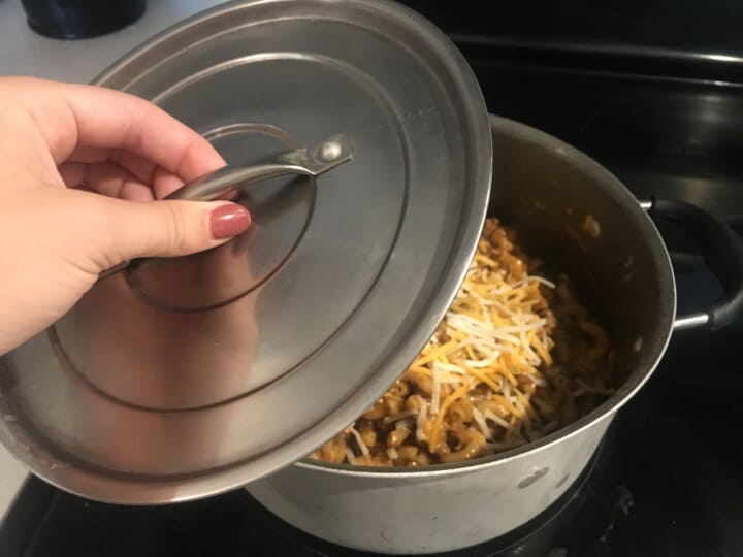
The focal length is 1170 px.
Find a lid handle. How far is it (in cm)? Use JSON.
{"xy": [261, 172], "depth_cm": 52.2}
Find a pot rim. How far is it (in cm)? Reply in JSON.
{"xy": [578, 423], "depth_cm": 55.3}
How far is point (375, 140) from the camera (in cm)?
54.1
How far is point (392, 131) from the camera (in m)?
0.540
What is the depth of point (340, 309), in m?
0.511
